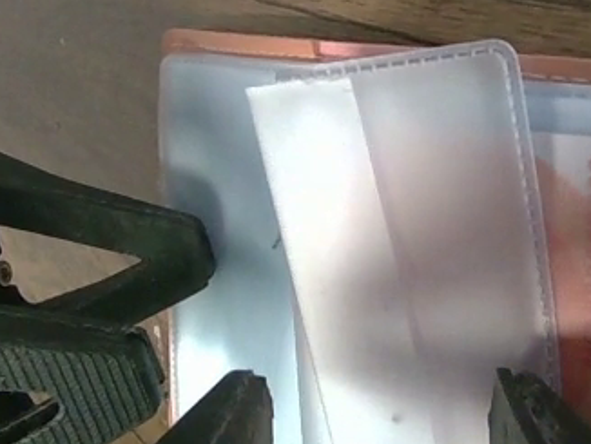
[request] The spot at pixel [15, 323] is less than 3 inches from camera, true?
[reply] nope
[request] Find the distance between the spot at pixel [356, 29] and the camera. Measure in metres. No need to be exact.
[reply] about 0.12 metres
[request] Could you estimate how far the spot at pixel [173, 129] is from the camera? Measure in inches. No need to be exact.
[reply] about 7 inches
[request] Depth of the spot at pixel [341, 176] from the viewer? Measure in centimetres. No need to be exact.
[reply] about 11 centimetres
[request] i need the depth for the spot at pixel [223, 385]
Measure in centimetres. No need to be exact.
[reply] about 9 centimetres
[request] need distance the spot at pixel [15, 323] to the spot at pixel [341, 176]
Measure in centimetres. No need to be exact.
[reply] about 6 centimetres
